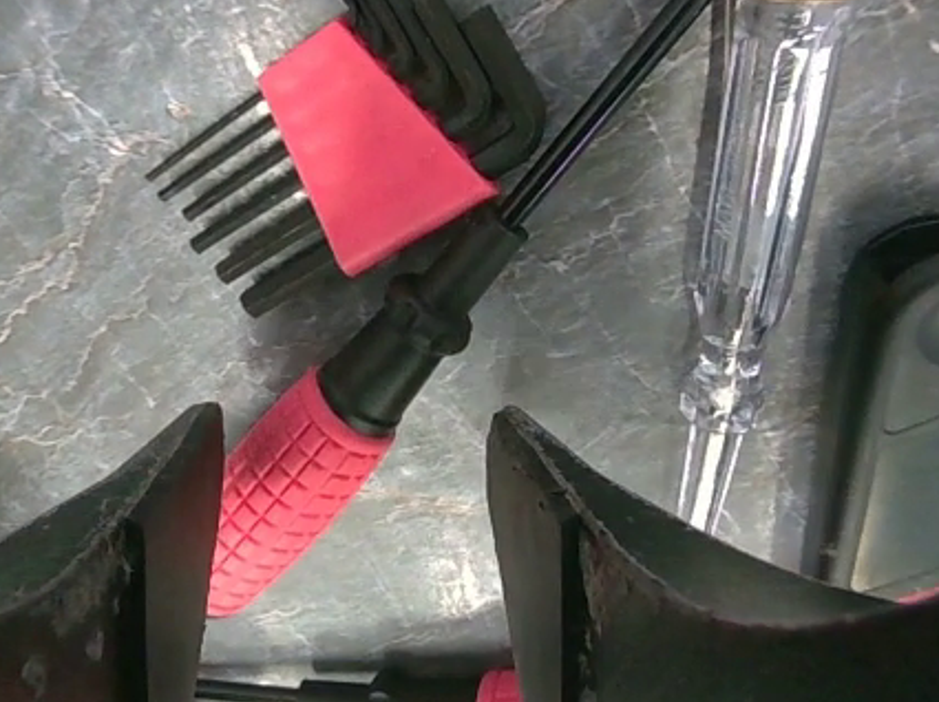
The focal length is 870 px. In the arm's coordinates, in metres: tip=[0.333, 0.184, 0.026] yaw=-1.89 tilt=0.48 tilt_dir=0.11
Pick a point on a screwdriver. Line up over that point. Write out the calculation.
Screwdriver: at (317, 444)
Going straight down, the gripper lands at: (352, 427)
Gap right in the image ≈ -0.005 m
Gap up in the image ≈ 0.000 m
Image right, in the arm's axes = (cos(yaw), sin(yaw)) = (cos(-1.89), sin(-1.89)) = (-0.314, -0.949)
Image up, in the arm's axes = (-sin(yaw), cos(yaw)) = (0.949, -0.314)
Move = gap right * image right + gap up * image up = -0.005 * (-0.314, -0.949) + 0.000 * (0.949, -0.314) = (0.002, 0.005) m
New position = tip + move = (0.333, 0.184) + (0.002, 0.005) = (0.335, 0.189) m
Length of the move = sqrt(0.002^2 + 0.005^2) = 0.005 m
Lined up already (within 0.02 m)? 0.005 < 0.02, so yes
